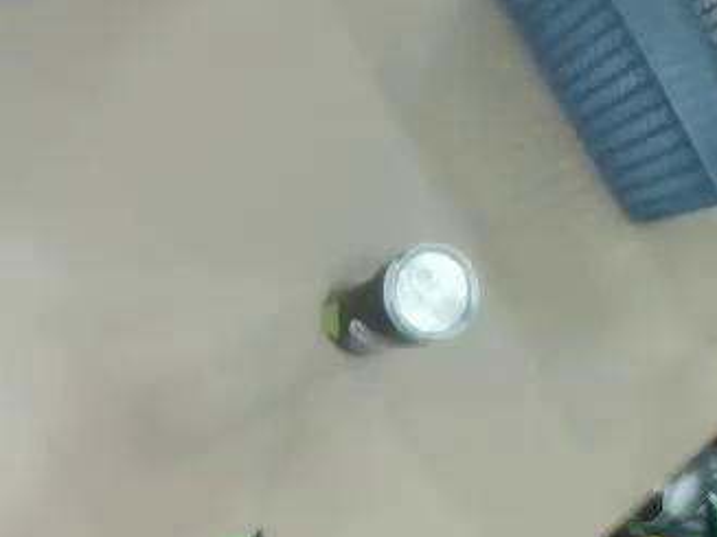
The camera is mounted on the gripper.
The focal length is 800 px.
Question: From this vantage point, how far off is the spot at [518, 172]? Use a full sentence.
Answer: The spot at [518, 172] sits 62.8 centimetres from the camera.

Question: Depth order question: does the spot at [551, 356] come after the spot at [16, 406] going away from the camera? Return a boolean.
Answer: True

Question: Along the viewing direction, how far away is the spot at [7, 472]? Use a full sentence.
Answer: The camera is separated from the spot at [7, 472] by 47.5 centimetres.

